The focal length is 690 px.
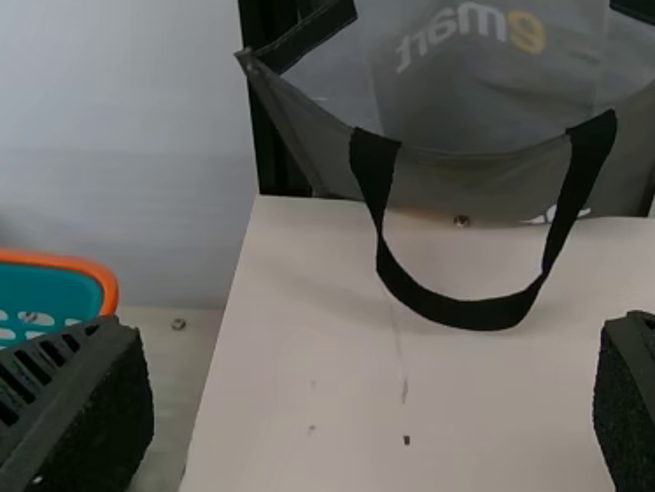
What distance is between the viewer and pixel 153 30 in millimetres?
677

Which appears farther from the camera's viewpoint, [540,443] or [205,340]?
[205,340]

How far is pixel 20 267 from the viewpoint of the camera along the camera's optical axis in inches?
18.40

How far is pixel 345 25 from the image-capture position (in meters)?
0.402

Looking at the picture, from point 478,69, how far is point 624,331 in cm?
56.7

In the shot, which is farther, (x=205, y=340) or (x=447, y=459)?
(x=205, y=340)

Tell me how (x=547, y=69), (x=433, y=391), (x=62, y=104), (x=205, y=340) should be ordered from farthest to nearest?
(x=62, y=104) > (x=205, y=340) > (x=547, y=69) > (x=433, y=391)

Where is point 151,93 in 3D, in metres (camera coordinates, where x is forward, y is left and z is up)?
(0.721, 0.174, 0.153)

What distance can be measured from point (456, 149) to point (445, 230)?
7.54 inches

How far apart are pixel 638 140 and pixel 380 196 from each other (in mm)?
210

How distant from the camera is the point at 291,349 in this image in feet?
1.512

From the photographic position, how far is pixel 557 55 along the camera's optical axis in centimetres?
56.5

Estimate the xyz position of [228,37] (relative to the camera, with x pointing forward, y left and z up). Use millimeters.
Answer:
(672, 91, 197)

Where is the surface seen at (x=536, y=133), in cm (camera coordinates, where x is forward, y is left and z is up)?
(67.2, -21.1, 11.3)

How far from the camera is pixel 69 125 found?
2.483ft

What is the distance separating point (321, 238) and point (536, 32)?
249 mm

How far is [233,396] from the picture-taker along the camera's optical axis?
17.12 inches

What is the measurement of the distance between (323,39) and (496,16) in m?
0.238

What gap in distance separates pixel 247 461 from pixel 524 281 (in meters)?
0.239

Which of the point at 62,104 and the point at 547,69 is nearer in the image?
the point at 547,69

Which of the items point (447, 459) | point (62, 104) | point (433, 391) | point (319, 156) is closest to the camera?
point (447, 459)

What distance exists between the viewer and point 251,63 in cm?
38.0

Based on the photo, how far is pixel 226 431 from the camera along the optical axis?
1.368 ft
